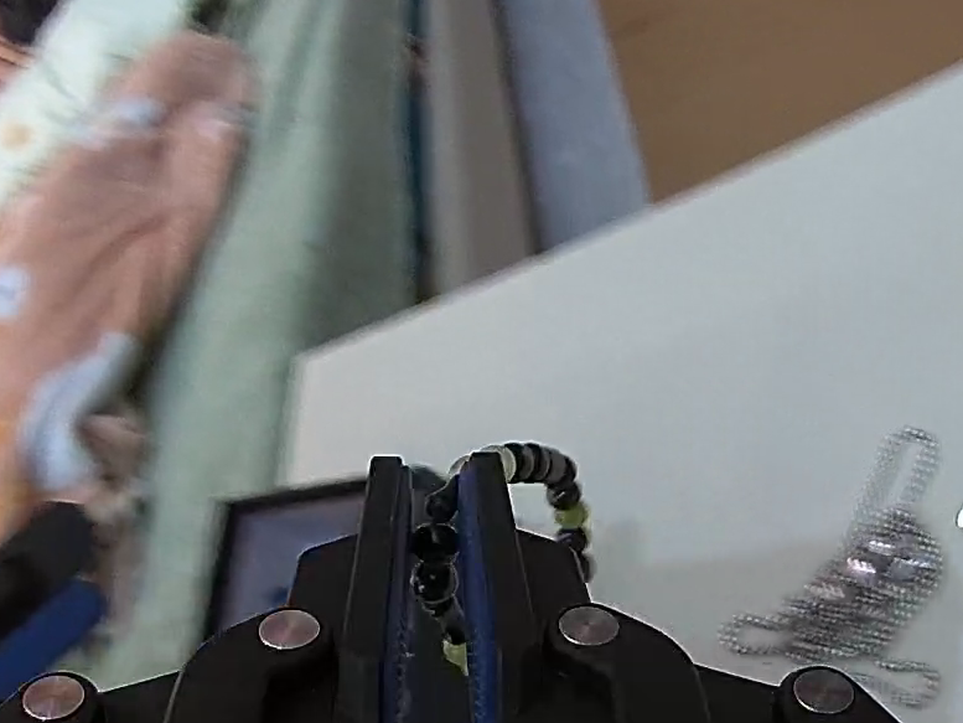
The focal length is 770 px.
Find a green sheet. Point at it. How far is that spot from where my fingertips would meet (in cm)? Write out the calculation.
Where the fingertips would meet: pixel (433, 497), depth ≈ 12.9 cm
Green sheet: pixel (307, 257), depth ≈ 49.2 cm
Ahead = object depth - fingertip depth = 49.2 - 12.9 = 36.3 cm
Right of the fingertips ≈ -7.8 cm
Down from the fingertips ≈ -5.5 cm
Straight-line distance = sqrt(ahead^2 + right^2 + down^2) = sqrt(36.3^2 + (-7.8)^2 + (-5.5)^2) = 37.5 cm
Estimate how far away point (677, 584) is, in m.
0.226
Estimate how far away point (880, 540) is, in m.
0.190
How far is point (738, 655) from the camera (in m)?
0.200
